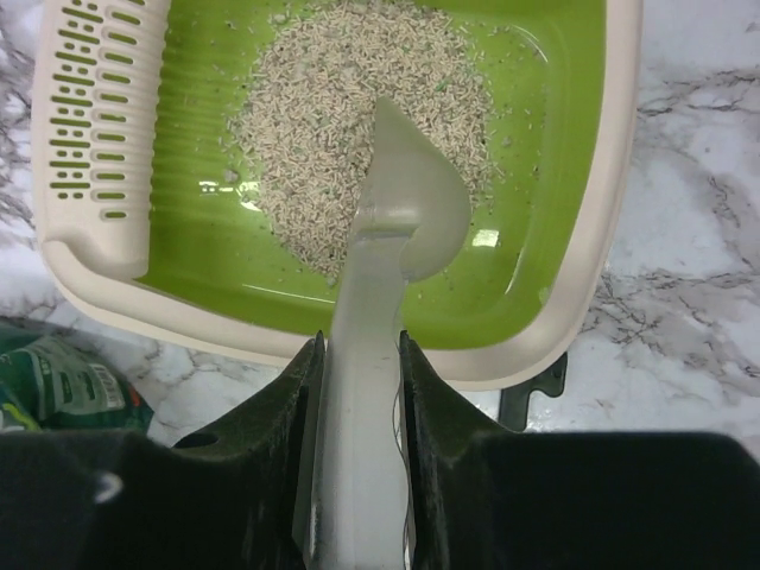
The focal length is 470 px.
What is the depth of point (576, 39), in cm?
29.0
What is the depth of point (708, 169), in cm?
32.6
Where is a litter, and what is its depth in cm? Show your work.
Position in the image: (321, 118)
Opposite edges: (258, 183), (469, 51)
Size in the image = sqrt((469 - 258)**2 + (183 - 51)**2) = 249 px
True size ~ 18.7 cm
Distance = focal length * true size / size in the image = 470 * 18.7 / 249 = 35.3 cm
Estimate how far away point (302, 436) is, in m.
0.093
